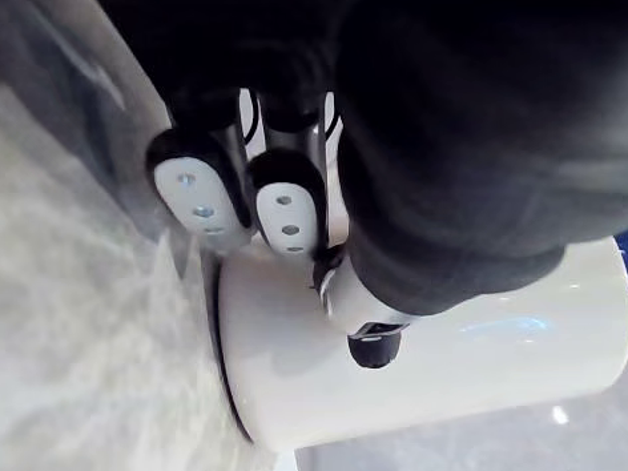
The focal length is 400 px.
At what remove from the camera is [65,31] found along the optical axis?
0.240 feet

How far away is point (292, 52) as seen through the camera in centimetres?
7.2

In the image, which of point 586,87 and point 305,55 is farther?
point 305,55

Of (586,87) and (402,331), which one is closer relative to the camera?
(586,87)

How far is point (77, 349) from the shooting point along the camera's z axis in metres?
0.063

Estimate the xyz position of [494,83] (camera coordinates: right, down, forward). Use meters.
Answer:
(0.019, -0.016, 0.044)

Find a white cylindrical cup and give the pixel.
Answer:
(453, 362)

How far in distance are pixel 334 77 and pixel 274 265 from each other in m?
0.100

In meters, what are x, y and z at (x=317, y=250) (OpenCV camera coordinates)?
(0.001, 0.005, 0.118)

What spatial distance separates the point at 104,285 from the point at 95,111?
31 mm

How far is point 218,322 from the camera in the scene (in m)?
0.147

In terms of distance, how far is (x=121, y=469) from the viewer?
0.068 metres

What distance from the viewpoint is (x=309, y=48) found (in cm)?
6.9

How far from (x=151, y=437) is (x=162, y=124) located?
8.6 centimetres

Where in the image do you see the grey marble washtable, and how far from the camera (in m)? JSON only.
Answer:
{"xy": [40, 377], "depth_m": 0.055}

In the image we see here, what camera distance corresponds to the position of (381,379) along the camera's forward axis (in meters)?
0.119

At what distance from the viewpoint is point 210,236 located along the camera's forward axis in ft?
0.345

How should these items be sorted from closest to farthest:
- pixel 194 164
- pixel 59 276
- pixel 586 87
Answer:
pixel 586 87
pixel 59 276
pixel 194 164

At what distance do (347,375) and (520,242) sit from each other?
84 millimetres
